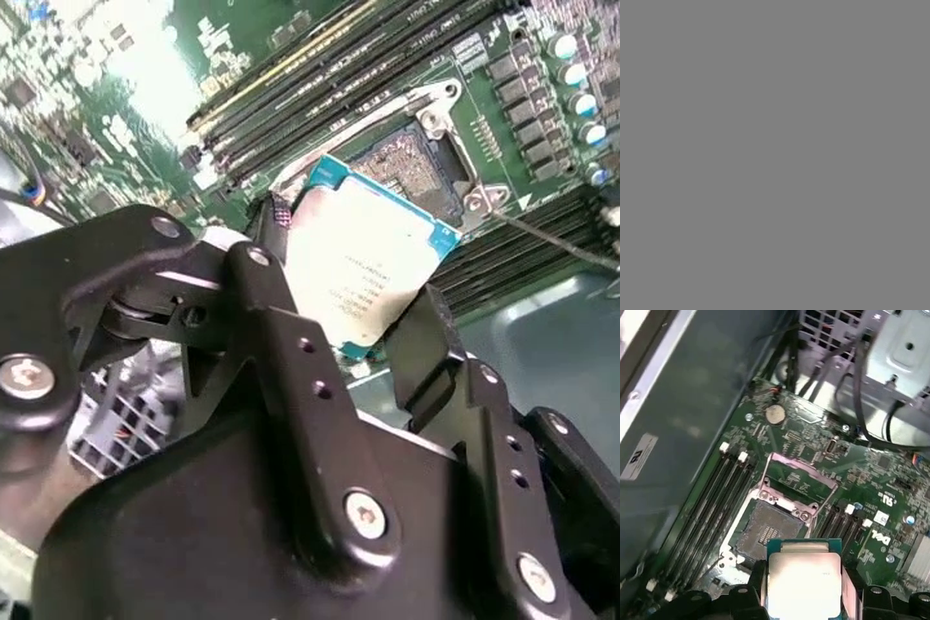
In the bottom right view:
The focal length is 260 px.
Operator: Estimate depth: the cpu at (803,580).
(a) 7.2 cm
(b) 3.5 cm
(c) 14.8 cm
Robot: (c) 14.8 cm
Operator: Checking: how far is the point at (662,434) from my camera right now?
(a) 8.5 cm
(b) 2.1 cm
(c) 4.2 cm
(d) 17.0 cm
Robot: (d) 17.0 cm
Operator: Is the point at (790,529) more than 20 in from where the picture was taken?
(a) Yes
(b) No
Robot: (b) No
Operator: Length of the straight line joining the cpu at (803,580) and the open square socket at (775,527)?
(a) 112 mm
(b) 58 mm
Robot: (a) 112 mm
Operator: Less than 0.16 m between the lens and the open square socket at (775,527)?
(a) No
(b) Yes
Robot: (a) No
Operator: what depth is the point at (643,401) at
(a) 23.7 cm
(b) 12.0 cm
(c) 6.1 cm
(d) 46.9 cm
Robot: (b) 12.0 cm
